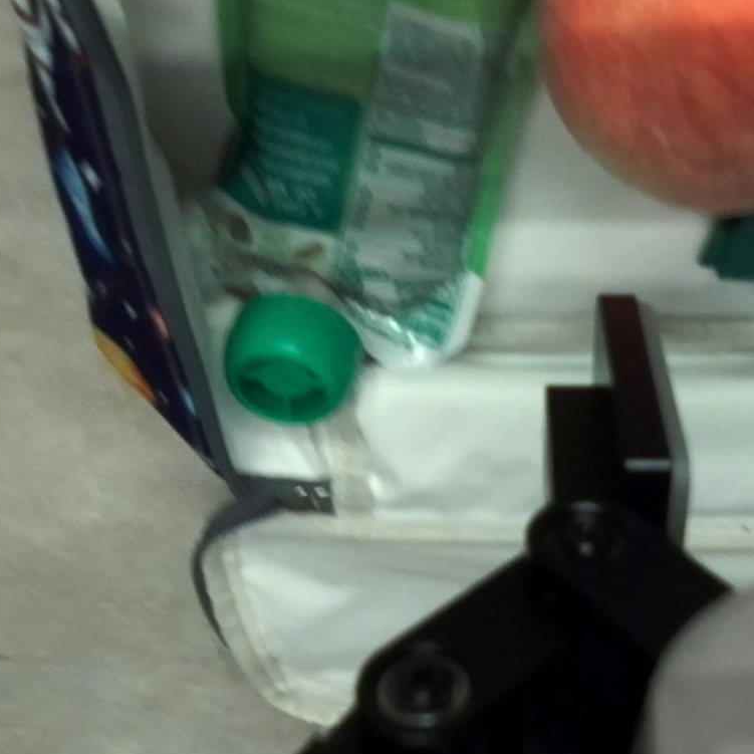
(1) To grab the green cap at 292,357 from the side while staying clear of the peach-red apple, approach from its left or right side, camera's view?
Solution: Left.
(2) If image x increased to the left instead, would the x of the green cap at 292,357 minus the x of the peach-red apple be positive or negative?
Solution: Positive.
